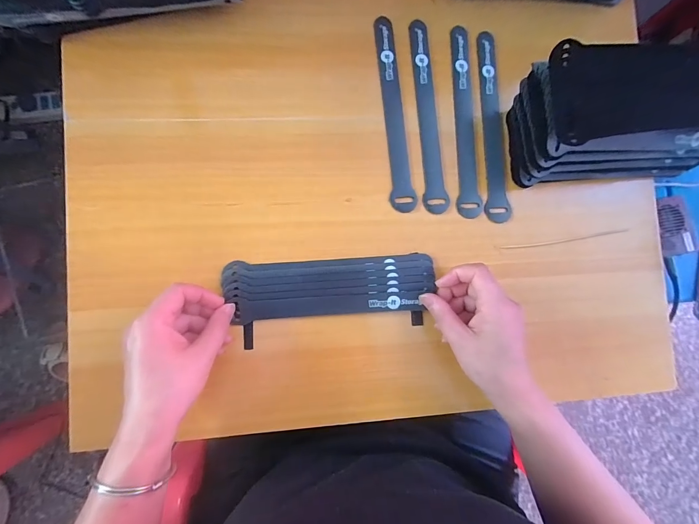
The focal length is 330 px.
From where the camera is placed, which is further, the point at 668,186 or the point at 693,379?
the point at 693,379

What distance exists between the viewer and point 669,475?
3.339ft

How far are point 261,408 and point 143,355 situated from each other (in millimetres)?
118

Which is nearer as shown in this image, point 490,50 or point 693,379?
point 490,50

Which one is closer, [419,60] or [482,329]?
[482,329]

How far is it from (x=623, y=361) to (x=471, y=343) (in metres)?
0.203

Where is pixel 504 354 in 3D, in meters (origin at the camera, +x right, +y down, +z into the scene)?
(0.128, 0.077, 0.275)

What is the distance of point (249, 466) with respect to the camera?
349 mm

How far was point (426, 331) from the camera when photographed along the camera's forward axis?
0.327 m

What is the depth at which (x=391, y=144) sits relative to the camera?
34.4cm

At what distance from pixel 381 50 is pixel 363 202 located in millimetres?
168

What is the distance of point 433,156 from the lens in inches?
13.68

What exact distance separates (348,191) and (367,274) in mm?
86

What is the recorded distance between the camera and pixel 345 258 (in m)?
0.327

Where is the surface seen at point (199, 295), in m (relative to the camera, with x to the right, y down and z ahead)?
(-0.127, 0.028, 0.283)

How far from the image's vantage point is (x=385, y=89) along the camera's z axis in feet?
1.150

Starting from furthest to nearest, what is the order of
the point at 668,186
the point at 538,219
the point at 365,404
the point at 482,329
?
the point at 668,186
the point at 538,219
the point at 365,404
the point at 482,329

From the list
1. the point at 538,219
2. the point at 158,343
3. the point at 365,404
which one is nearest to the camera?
the point at 158,343

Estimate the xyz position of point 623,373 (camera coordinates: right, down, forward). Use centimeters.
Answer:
(28.9, 11.7, 35.1)

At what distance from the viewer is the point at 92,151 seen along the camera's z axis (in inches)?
12.47

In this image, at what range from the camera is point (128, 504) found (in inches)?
8.91

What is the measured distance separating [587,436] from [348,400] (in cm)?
97.5

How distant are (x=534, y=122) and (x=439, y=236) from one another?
135mm
